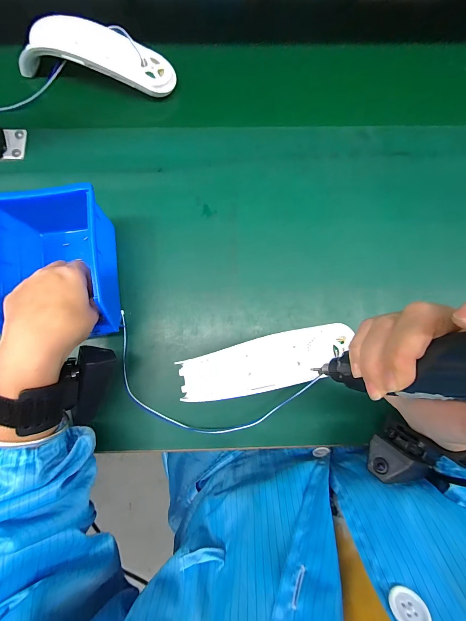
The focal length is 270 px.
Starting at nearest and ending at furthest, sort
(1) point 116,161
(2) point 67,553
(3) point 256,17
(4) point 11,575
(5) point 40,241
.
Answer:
(4) point 11,575 < (2) point 67,553 < (5) point 40,241 < (1) point 116,161 < (3) point 256,17

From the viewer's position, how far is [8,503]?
0.18 metres

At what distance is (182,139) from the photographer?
34.1 cm

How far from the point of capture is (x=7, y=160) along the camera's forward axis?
0.33m

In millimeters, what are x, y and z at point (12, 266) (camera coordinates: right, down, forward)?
(-221, -44, 267)

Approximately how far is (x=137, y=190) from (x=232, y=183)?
0.12m

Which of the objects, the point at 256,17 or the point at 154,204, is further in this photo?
the point at 256,17

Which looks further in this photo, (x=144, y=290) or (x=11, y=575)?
(x=144, y=290)

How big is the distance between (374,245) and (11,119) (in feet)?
1.60

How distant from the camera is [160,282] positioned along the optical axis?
316mm

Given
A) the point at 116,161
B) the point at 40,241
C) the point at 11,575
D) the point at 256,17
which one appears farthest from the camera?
the point at 256,17

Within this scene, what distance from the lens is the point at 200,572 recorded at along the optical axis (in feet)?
0.64

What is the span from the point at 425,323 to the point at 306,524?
0.18 m

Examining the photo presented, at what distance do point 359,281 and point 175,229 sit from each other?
0.759ft

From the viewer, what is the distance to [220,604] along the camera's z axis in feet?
0.57

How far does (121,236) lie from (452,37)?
1570 mm

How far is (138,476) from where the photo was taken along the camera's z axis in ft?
3.23

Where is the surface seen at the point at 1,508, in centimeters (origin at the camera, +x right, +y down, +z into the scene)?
(-15.8, 13.6, 18.2)

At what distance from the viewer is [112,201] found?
1.068 ft

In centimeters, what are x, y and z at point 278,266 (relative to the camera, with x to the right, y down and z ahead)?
(5.4, -5.3, 31.9)

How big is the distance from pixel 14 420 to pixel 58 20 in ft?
1.47

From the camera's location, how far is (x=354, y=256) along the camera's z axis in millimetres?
328

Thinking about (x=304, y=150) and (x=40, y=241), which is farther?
(x=304, y=150)
